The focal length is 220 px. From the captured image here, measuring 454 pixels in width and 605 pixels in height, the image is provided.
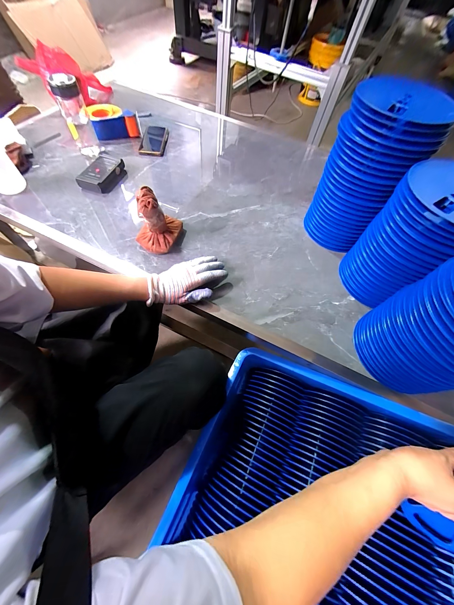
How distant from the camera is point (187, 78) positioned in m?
2.010

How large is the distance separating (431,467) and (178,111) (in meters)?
1.170

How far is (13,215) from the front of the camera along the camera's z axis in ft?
1.780

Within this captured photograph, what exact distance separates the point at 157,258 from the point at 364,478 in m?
0.530

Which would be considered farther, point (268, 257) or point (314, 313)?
point (268, 257)

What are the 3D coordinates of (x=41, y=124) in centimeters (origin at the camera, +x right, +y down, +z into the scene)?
(-60.6, -58.1, 73.1)

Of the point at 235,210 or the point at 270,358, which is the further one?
the point at 235,210

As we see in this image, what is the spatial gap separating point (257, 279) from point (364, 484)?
1.271 feet

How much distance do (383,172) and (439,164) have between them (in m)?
0.078

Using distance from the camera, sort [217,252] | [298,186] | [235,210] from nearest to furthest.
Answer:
[217,252]
[235,210]
[298,186]

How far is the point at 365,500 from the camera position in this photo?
0.250m

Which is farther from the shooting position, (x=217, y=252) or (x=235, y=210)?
(x=235, y=210)

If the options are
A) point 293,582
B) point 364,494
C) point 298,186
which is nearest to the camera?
point 293,582

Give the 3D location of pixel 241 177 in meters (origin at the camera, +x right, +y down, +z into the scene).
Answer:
(0.047, -0.393, 0.702)

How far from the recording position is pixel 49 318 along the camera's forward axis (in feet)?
1.545

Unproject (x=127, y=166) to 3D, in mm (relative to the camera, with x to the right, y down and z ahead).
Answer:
(-297, -404, 665)

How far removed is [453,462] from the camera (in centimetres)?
28.0

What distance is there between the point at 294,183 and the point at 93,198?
0.589 metres

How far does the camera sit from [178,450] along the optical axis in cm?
73.3

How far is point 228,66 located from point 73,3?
1.582 m

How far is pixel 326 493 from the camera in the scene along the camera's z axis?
26.0cm

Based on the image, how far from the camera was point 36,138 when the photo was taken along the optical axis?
69.9cm

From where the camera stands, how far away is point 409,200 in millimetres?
368
